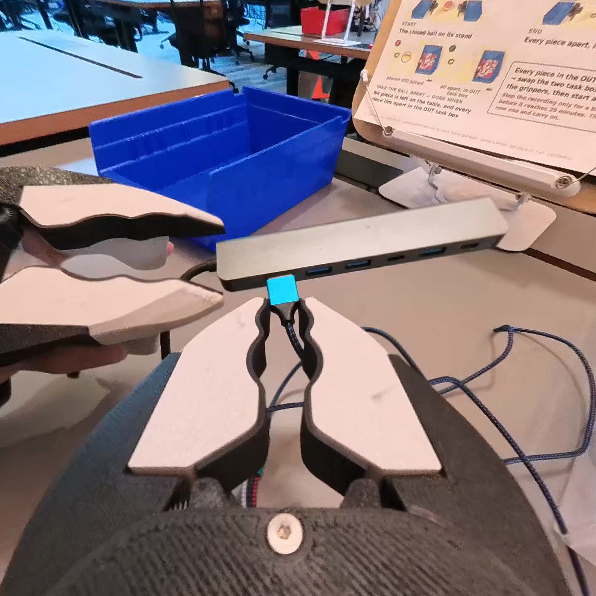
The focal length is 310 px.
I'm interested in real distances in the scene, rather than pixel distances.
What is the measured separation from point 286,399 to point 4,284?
187mm

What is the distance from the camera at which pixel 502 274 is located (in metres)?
0.38

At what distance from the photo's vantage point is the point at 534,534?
53 millimetres

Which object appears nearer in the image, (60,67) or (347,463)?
(347,463)

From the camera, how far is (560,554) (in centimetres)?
18.0

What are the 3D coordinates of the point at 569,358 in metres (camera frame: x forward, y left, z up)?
(0.291, -0.250, -0.058)

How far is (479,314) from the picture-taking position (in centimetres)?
32.6

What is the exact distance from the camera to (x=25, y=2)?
4.11 meters

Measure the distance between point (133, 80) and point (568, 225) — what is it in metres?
0.95

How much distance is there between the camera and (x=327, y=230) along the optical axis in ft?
0.49

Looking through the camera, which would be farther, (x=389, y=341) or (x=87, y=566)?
(x=389, y=341)

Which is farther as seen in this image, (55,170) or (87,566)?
(55,170)

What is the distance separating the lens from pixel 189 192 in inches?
18.75

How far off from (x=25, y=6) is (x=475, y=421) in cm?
680.3

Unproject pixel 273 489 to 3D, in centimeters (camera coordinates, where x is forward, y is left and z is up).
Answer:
(19.4, 1.7, -12.9)

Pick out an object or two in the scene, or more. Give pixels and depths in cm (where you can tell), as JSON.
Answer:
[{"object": "grey USB hub", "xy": [354, 240], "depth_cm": 14.6}, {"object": "blue bin", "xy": [228, 145], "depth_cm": 55.2}, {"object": "blue braided cable", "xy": [496, 424]}, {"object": "teal USB plug", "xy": [282, 289], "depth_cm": 13.7}]

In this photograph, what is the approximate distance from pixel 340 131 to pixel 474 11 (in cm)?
17.7

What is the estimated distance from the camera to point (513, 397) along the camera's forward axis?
0.843ft
